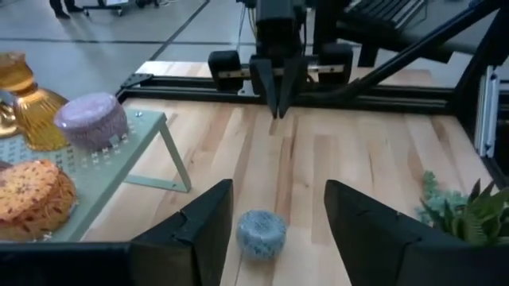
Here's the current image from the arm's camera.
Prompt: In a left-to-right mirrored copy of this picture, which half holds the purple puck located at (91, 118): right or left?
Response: right

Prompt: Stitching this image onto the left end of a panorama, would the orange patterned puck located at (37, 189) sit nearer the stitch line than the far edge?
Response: no

